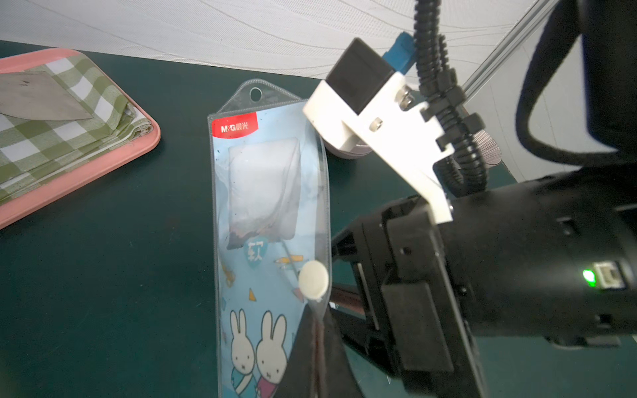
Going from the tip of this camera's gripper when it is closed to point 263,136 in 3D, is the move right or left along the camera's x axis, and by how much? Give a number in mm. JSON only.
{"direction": "left", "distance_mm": 28}

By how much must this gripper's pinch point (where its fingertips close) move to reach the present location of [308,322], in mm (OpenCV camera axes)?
(-3, -7, -15)

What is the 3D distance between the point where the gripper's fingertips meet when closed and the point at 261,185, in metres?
0.07

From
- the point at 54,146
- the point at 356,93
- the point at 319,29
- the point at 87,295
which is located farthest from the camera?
the point at 319,29

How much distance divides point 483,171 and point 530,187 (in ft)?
0.07

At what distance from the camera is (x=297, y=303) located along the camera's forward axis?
0.326 feet

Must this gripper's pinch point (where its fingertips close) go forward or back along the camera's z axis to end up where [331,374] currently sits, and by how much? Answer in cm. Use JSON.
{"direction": "back", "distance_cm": 3.4}

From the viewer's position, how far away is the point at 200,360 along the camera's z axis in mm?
214

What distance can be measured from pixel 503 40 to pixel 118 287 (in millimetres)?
892

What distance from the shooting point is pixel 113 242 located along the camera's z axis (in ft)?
0.78

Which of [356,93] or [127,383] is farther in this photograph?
[127,383]

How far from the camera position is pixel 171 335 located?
0.710ft

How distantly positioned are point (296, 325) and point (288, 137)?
83 mm

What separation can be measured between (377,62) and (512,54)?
0.74m

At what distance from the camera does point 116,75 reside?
0.35m

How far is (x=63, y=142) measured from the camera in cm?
26.6

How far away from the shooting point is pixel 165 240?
25.5cm

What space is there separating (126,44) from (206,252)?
1.216 ft

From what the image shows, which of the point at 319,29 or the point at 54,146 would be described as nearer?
the point at 54,146

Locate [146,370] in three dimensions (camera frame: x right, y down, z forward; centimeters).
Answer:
(-15.1, 14.9, 20.0)

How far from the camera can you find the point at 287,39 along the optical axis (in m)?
0.44

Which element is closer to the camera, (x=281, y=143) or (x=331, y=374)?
(x=331, y=374)

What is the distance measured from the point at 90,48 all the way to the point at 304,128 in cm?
48.3

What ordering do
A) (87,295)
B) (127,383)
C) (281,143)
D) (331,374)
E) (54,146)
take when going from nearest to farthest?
1. (331,374)
2. (281,143)
3. (127,383)
4. (87,295)
5. (54,146)

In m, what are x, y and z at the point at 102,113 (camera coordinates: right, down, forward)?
(-0.280, -0.099, 0.293)

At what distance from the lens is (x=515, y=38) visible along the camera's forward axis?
1.816ft

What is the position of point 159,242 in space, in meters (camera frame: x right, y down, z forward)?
(-0.176, 0.052, 0.252)
